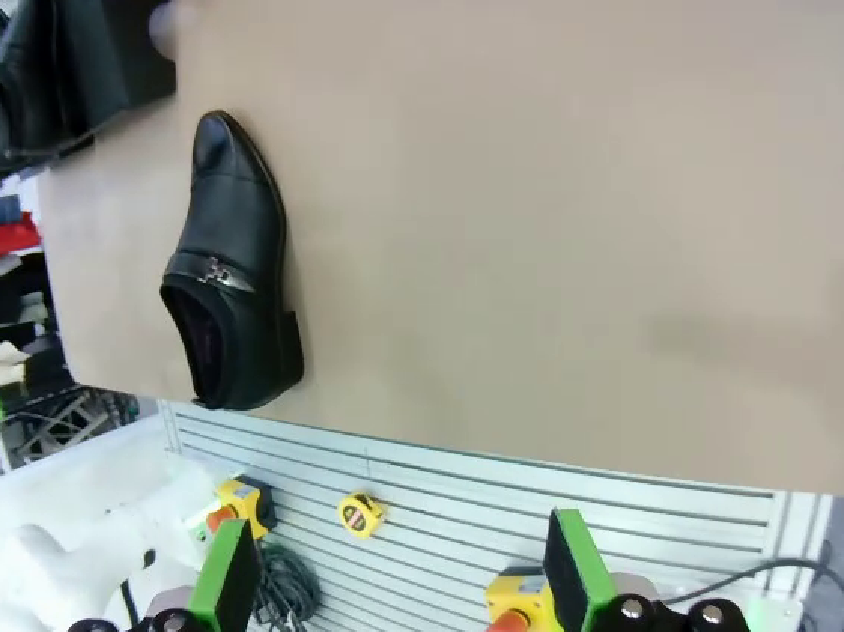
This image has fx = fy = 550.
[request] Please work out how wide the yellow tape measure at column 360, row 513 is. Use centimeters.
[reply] 5.9
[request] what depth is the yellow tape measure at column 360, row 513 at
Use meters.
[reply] 0.701
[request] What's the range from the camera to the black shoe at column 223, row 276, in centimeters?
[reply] 43.1
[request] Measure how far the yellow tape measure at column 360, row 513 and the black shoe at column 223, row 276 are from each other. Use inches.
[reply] 15.4
